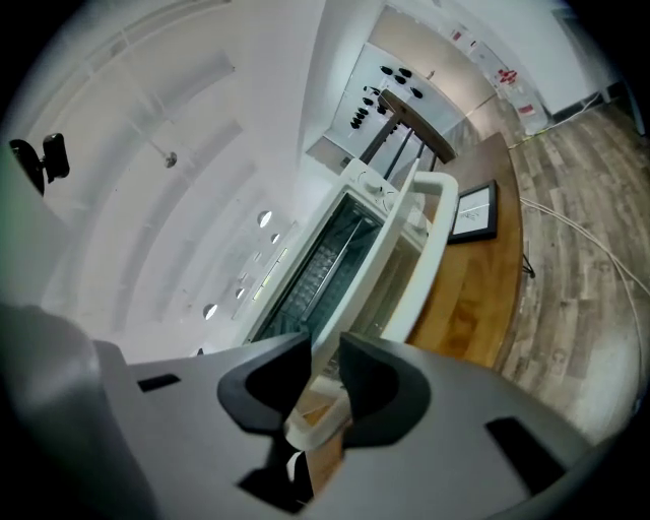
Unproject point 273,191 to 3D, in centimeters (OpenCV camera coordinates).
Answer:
(-179.7, -236.2, 502.8)

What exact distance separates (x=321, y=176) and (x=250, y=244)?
15.266 feet

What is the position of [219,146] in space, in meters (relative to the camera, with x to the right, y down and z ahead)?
(-2.230, -2.377, 2.459)

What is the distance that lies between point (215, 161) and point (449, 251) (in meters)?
4.17

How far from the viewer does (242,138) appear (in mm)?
2849

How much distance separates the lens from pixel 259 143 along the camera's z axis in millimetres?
2890

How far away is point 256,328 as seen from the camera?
0.724 feet

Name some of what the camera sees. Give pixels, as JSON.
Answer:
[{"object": "handle", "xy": [433, 260]}]

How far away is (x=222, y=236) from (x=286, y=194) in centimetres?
253.7

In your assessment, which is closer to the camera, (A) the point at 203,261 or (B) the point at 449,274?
(B) the point at 449,274

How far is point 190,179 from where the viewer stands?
91.69 inches

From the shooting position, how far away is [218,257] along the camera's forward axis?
4.87m

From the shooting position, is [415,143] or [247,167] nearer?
[415,143]

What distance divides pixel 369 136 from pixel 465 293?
4.56 meters

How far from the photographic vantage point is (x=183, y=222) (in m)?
2.78

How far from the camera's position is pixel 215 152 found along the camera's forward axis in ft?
8.15

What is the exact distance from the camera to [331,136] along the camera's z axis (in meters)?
3.62

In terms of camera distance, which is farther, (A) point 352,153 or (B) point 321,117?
(A) point 352,153
